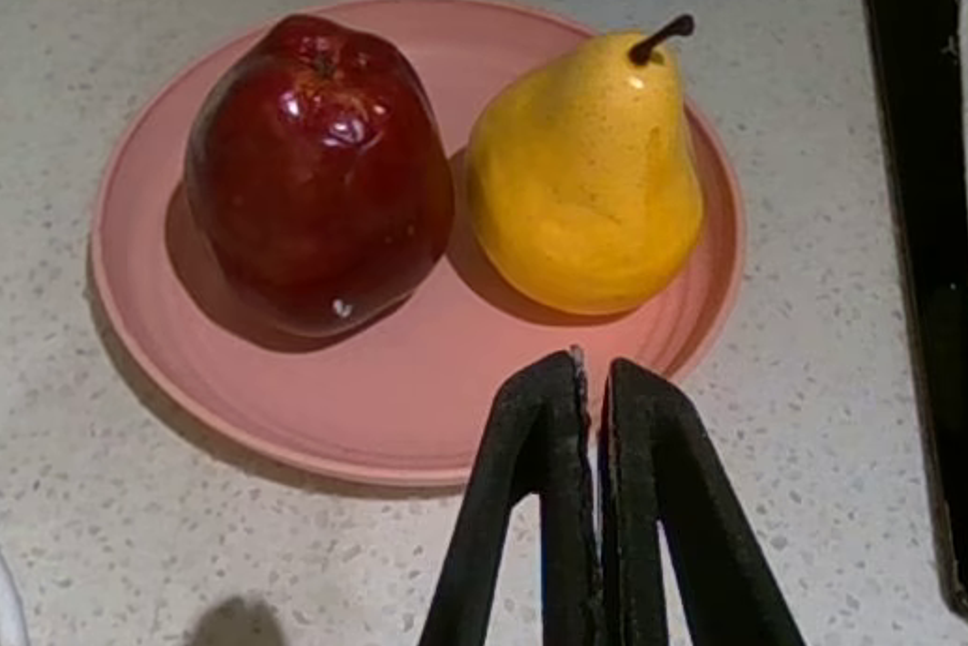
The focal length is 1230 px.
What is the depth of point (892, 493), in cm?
36.0
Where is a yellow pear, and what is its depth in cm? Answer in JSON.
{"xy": [577, 156], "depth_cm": 33.2}
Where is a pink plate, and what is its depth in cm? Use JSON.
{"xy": [360, 409], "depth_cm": 36.2}
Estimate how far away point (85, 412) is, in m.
0.362
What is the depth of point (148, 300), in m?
0.370
